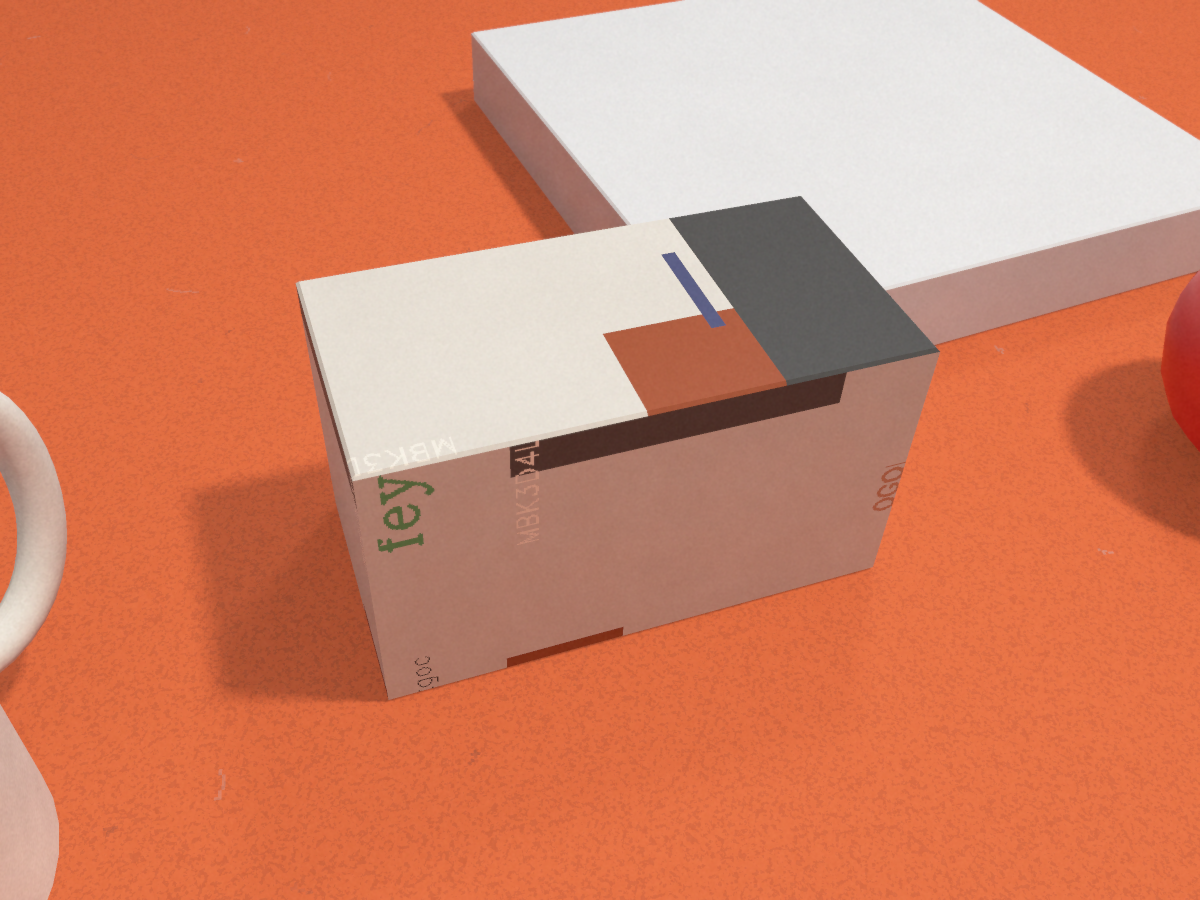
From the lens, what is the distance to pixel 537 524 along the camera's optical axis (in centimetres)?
24.8

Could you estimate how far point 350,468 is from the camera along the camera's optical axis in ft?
0.730

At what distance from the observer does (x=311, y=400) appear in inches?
13.74

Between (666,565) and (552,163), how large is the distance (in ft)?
0.658

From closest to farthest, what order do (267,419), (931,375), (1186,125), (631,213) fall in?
(931,375) → (267,419) → (631,213) → (1186,125)

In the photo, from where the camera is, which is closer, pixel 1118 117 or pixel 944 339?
pixel 944 339

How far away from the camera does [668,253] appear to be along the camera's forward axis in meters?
0.278

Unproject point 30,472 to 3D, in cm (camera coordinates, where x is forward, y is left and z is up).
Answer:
(23.5, 11.8, -0.5)

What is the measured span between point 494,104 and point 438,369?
254 mm

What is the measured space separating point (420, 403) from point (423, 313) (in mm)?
31

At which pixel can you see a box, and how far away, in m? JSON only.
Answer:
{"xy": [607, 431], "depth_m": 0.236}

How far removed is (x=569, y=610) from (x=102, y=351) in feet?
0.619

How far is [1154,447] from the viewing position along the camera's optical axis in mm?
347

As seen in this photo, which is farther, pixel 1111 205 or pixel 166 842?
pixel 1111 205

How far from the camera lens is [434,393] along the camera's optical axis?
23.8cm

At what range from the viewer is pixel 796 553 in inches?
11.44

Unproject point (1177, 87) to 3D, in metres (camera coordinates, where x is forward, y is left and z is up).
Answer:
(0.524, -0.266, 0.167)

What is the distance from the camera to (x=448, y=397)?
0.238 meters
